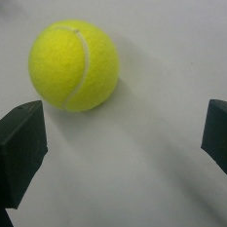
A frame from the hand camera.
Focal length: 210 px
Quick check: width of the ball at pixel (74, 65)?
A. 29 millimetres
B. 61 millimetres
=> B
